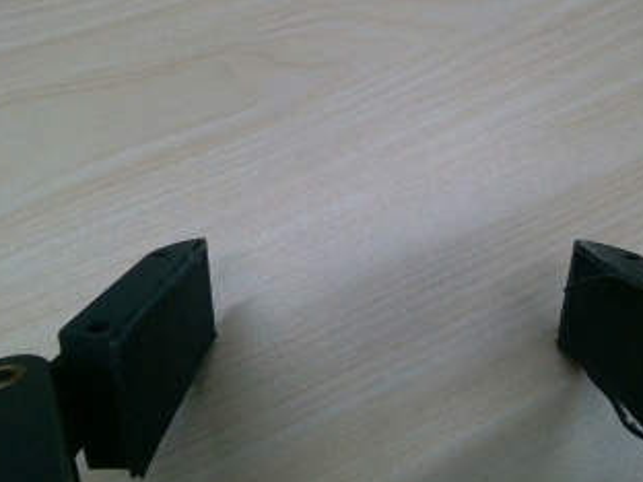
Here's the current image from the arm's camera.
So which is further, the surface at (415,242) or the surface at (159,116)?
(A) the surface at (415,242)
(B) the surface at (159,116)
(B)
So which is further, the surface at (283,106) or the surface at (407,235)?
(A) the surface at (283,106)
(B) the surface at (407,235)
(A)
Check: the surface at (95,215) nearer than 20 cm to camera?
(A) Yes
(B) No
(A)
What is the depth value of the surface at (508,188)?
(A) 11.9 cm
(B) 24.1 cm
(C) 5.8 cm
(A)
What's the depth to the surface at (592,171)?
(A) 11.9 cm
(B) 6.5 cm
(A)
So how far is the surface at (508,188) from the surface at (283,106)?
(A) 4.3 cm
(B) 7.0 cm
(B)
